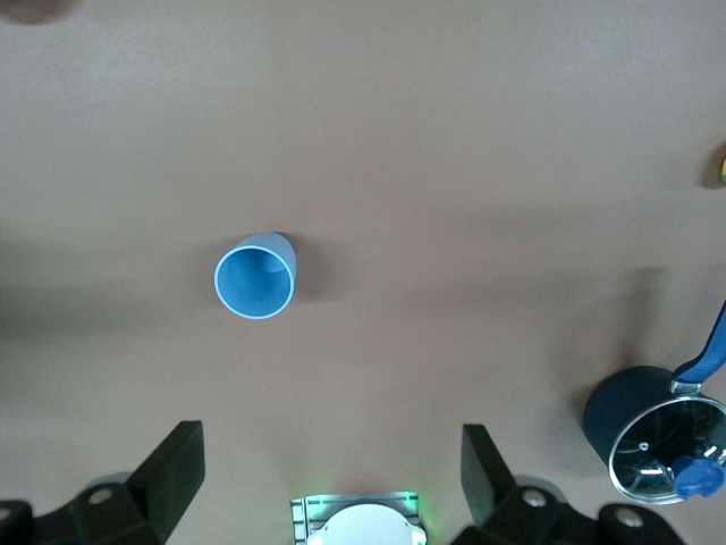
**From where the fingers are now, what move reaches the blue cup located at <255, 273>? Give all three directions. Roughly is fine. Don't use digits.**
Five inches to the left, one inch up, fourteen inches forward.

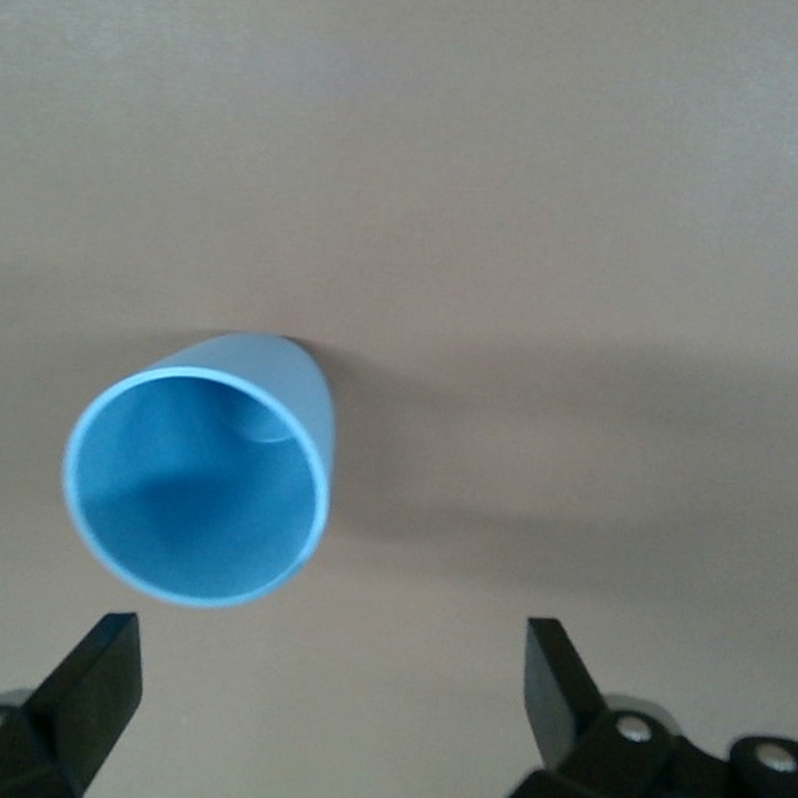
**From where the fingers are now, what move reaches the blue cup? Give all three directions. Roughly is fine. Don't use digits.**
Two inches to the left, one inch up, four inches forward.

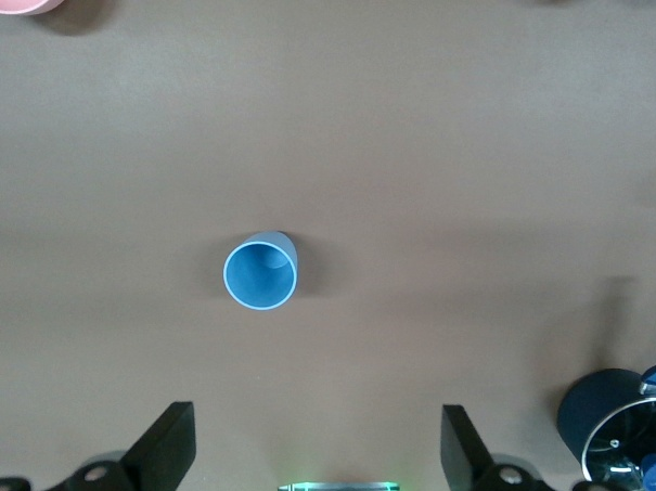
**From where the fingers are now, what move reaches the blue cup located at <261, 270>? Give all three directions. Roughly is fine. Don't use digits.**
Four inches to the left, zero inches up, fifteen inches forward.

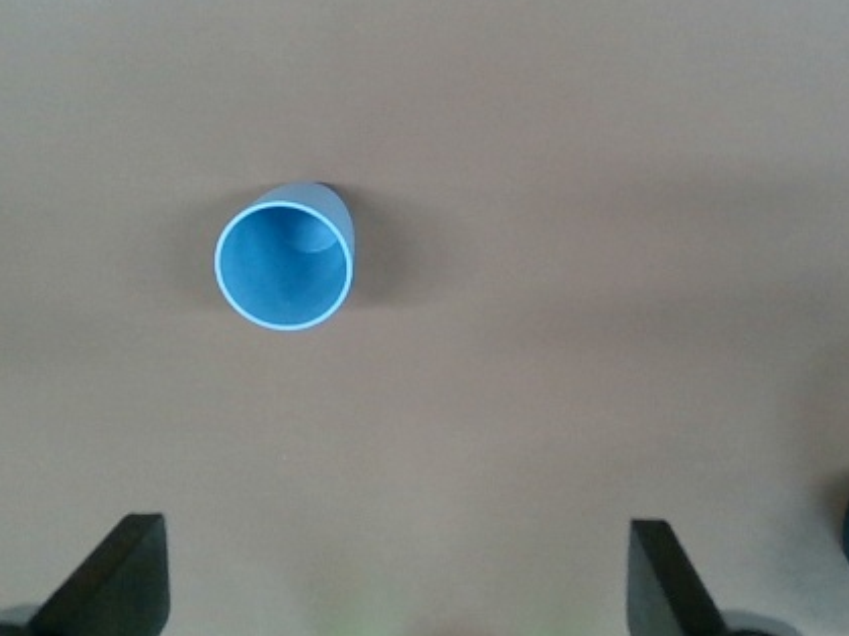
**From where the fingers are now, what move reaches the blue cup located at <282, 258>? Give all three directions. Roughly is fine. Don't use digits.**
Four inches to the left, zero inches up, fifteen inches forward.

